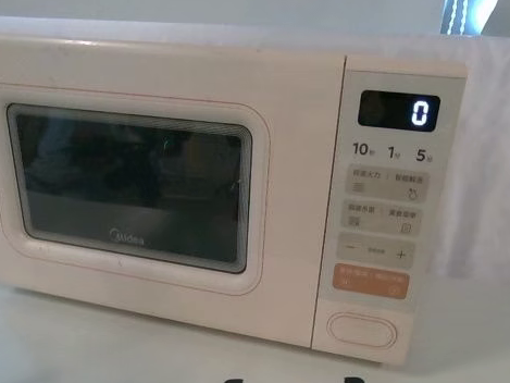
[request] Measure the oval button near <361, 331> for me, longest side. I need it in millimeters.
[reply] 58
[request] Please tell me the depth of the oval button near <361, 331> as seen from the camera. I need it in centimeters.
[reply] 36.1
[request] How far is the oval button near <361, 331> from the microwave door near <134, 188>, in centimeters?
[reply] 23.0
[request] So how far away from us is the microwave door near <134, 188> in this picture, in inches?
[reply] 14.6
